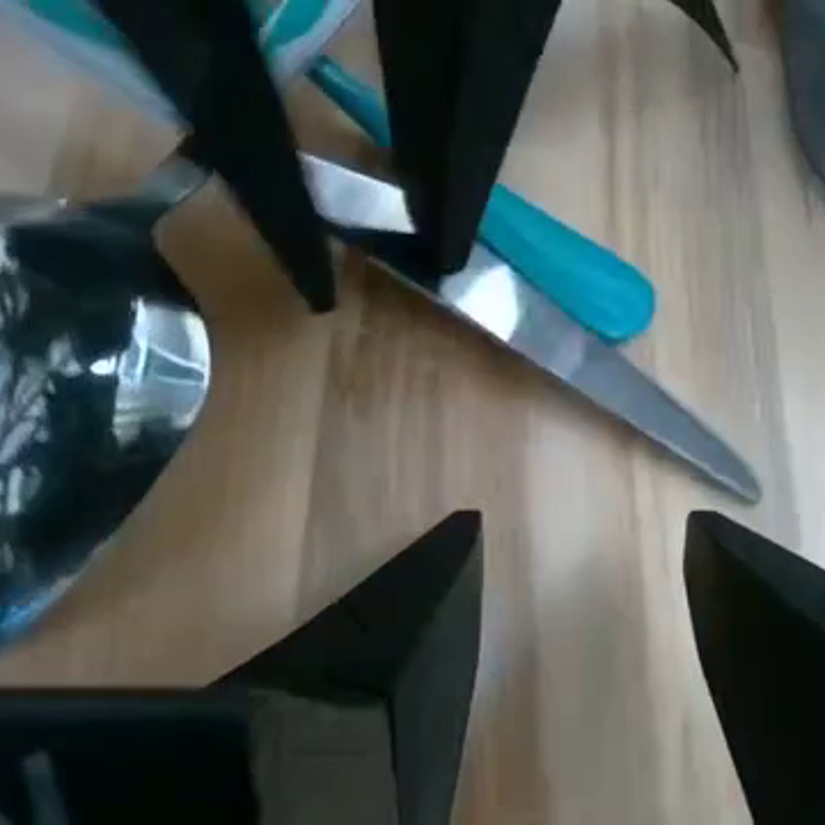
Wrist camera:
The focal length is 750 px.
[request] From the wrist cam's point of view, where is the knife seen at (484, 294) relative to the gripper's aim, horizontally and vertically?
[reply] left 1.7 cm, up 3.0 cm
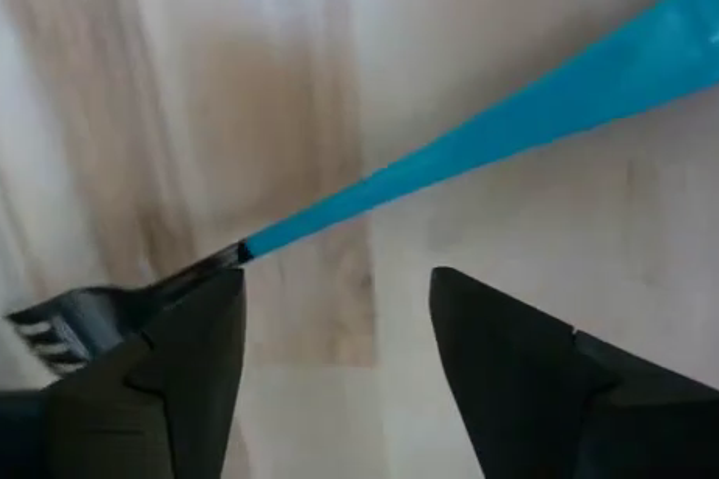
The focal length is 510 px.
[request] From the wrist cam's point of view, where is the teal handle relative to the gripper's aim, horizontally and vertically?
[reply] right 5.8 cm, up 5.3 cm
